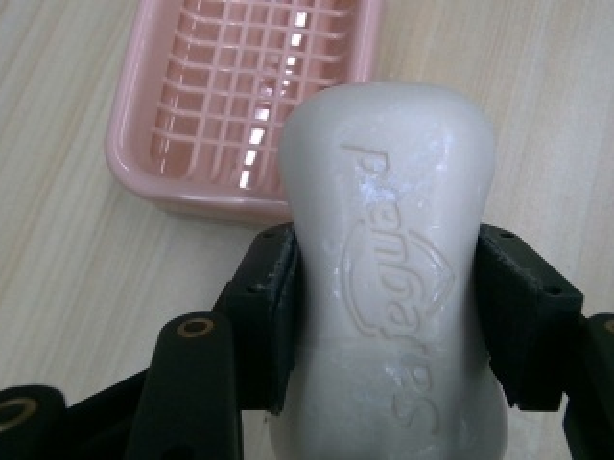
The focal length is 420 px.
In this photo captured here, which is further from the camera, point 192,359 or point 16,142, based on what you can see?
point 16,142

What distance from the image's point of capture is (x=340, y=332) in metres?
0.071

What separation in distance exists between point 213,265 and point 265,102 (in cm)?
6.6

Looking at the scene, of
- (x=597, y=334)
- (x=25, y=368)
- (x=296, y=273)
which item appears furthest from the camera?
(x=25, y=368)

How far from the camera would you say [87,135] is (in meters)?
0.182

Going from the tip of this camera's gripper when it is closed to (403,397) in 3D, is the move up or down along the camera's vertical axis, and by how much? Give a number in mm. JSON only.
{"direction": "down", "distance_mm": 20}

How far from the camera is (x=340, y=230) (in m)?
0.074

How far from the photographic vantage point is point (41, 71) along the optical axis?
19.0cm

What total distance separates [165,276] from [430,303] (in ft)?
0.411

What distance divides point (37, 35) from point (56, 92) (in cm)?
2.9

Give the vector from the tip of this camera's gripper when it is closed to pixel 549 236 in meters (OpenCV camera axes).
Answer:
(0.075, -0.005, 0.044)

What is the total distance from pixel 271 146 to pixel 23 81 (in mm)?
118

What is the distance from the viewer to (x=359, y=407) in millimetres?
68

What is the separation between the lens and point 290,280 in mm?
79

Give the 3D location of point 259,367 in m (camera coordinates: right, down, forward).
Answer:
(-0.008, 0.023, 0.071)

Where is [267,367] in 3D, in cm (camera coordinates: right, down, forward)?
(-0.6, 2.3, 7.0)

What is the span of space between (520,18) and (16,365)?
0.249 metres

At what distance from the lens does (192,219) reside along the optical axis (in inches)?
6.74

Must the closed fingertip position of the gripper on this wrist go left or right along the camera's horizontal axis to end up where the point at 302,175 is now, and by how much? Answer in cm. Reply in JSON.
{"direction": "left", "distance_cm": 2.1}

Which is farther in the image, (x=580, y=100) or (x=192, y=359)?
(x=580, y=100)

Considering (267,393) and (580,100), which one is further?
(580,100)

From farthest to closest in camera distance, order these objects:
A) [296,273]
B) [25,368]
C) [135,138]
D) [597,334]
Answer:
[25,368]
[135,138]
[296,273]
[597,334]

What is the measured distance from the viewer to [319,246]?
0.076 meters

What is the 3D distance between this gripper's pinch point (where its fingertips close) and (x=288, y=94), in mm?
80

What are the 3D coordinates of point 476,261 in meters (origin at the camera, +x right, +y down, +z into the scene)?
(0.035, 0.006, 0.082)

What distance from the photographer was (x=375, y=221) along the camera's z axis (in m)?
0.073

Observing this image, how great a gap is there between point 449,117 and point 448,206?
0.016 meters
